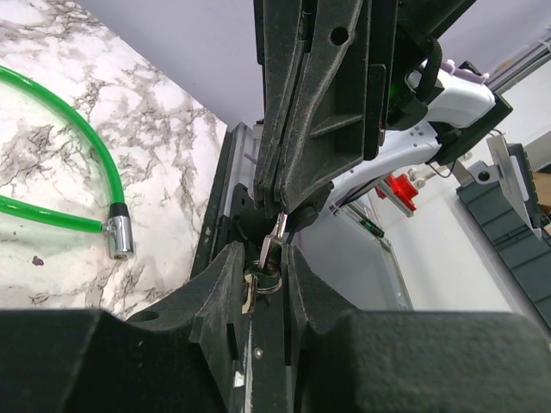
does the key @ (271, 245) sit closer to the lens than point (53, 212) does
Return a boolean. true
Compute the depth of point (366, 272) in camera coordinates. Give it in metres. Somewhere near 0.775 m.
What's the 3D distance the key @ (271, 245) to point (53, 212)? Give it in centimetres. Somewhere around 23.8 cm.
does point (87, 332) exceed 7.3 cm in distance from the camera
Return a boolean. false
